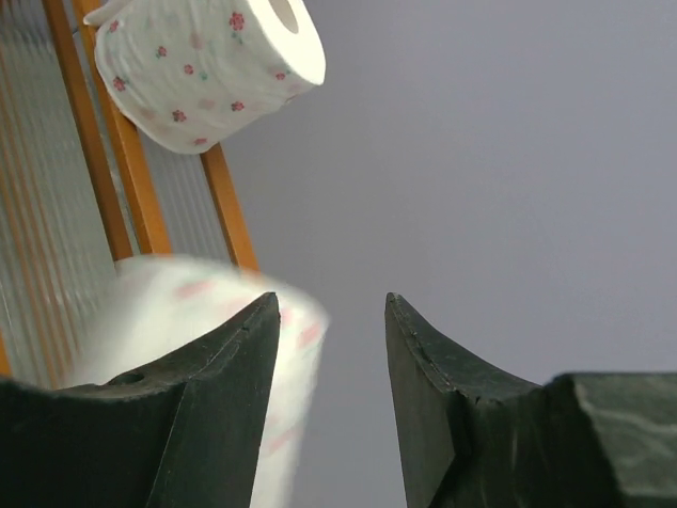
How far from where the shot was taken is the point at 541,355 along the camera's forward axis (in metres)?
0.415

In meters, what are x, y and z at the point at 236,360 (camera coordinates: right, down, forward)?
(-0.023, 0.024, 0.094)

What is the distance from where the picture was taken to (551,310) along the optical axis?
0.409 metres

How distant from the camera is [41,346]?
1.510ft

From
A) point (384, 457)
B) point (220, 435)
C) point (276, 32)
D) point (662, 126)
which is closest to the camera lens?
point (220, 435)

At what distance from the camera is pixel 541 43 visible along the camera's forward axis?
0.390 meters

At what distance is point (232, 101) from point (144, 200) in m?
0.087

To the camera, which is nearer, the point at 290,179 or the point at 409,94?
the point at 409,94

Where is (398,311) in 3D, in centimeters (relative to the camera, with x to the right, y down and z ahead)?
(1.7, 1.6, 12.1)

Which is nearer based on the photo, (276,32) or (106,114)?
(276,32)

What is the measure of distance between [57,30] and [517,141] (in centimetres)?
46.7

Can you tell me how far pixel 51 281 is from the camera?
1.613 ft

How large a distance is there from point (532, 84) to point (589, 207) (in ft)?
0.425

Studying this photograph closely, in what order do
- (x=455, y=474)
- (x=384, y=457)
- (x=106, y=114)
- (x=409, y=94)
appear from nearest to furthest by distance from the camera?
(x=455, y=474), (x=106, y=114), (x=409, y=94), (x=384, y=457)

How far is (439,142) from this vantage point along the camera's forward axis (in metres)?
0.434

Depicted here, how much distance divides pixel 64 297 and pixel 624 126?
24.44 inches

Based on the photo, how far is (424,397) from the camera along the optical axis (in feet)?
0.237

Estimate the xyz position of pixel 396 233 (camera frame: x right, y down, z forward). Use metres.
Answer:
(0.064, -0.023, 0.462)

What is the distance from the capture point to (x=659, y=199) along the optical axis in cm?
36.8

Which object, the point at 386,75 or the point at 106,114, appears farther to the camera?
the point at 386,75

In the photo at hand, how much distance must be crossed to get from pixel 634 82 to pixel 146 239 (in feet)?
1.392

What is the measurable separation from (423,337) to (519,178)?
361 millimetres

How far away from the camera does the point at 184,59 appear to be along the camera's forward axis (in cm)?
25.0
